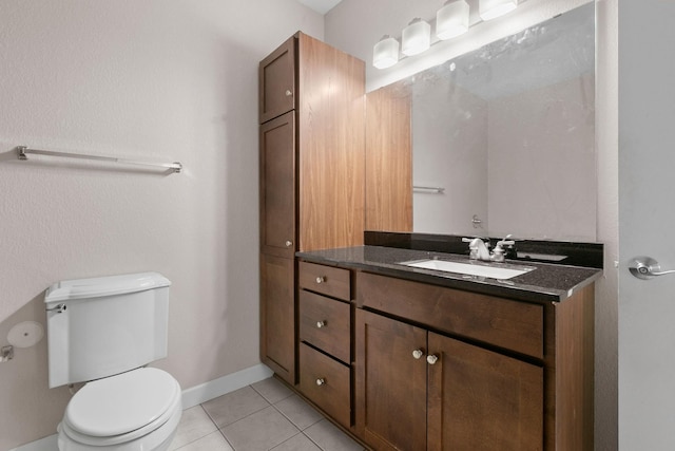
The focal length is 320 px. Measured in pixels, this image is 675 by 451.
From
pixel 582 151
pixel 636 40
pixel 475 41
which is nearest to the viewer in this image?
pixel 636 40

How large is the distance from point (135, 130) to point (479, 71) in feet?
5.75

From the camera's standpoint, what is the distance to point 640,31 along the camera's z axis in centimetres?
90

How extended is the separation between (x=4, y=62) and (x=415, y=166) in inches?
77.5

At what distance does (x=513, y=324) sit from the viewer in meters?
0.90

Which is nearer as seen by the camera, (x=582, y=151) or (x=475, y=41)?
(x=582, y=151)

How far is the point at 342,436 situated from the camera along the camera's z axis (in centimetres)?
154

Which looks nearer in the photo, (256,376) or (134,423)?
(134,423)

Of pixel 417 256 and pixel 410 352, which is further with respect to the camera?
pixel 417 256

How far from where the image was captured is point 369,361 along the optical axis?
133 cm

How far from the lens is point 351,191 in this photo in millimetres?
2018

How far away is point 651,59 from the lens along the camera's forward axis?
2.90ft

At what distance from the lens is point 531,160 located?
1379 millimetres

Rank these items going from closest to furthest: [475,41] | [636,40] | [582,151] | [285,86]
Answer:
[636,40] < [582,151] < [475,41] < [285,86]

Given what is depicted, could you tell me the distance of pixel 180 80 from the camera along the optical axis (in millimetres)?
1763

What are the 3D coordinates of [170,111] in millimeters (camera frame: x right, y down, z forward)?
(-912, -622, 1729)

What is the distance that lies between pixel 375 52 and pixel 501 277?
4.79 ft

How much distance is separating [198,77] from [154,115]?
349mm

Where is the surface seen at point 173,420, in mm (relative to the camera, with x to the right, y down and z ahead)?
(-585, 696, 1130)

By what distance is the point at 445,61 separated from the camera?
1681 millimetres

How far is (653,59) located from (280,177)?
1591mm

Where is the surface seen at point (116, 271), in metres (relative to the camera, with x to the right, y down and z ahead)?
(-1.10, 0.23, 1.58)

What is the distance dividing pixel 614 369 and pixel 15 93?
2.62 metres
